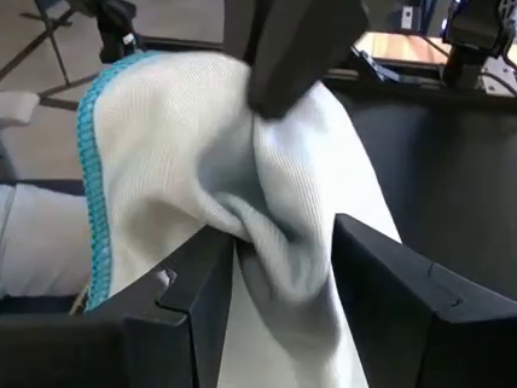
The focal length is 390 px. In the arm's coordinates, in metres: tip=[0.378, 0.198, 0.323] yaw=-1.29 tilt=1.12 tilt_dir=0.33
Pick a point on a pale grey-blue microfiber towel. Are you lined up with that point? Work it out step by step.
Pale grey-blue microfiber towel: at (220, 134)
Going straight down, the gripper lands at: (294, 235)
Error right in the image ~ -0.018 m
Error up in the image ~ 0.011 m
Image right, in the arm's axes = (cos(yaw), sin(yaw)) = (cos(-1.29), sin(-1.29)) = (0.277, -0.961)
Image up, in the arm's axes = (-sin(yaw), cos(yaw)) = (0.961, 0.277)
Move = error right * image right + error up * image up = -0.018 * (0.277, -0.961) + 0.011 * (0.961, 0.277) = (0.006, 0.020) m
New position = tip + move = (0.378, 0.198) + (0.006, 0.020) = (0.384, 0.218) m
Distance to move = sqrt(0.006**2 + 0.020**2) = 0.021 m
Lined up (within 0.02 m)? 0.021 >= 0.02, so no
